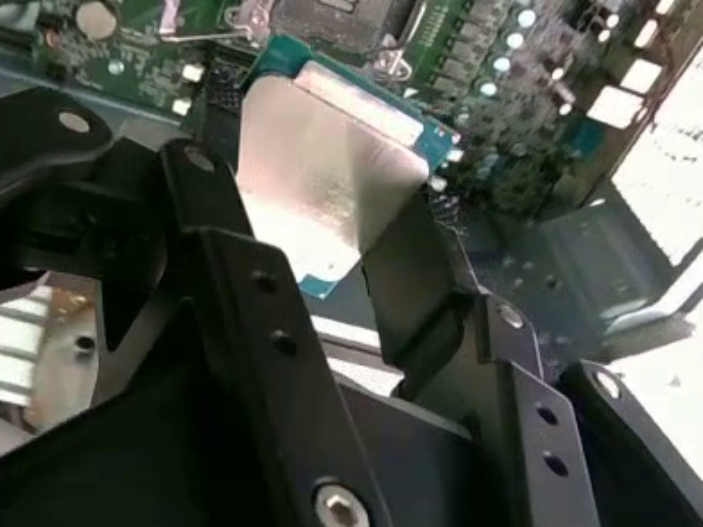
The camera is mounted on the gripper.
Operator: Depth of the spot at pixel [198, 298] from the viewer (centimeters)? A rough figure will do.
Robot: 8 cm.
Operator: In this image, is the spot at pixel [411, 259] over 8 cm away from the camera? Write 1 for yes and 0 for no.
Robot: 1
Operator: For this image, determine the depth of the spot at pixel [628, 366]. Use centimeters. A rough figure will do.
Robot: 31 cm.
Operator: Where along the depth axis is the spot at pixel [296, 436], counting from the camera (centimeters)? A rough figure will do.
Robot: 7 cm.
Operator: Is distance camera to the spot at pixel [363, 192] smaller than 8 cm? Write 1 for yes and 0 for no.
Robot: 0
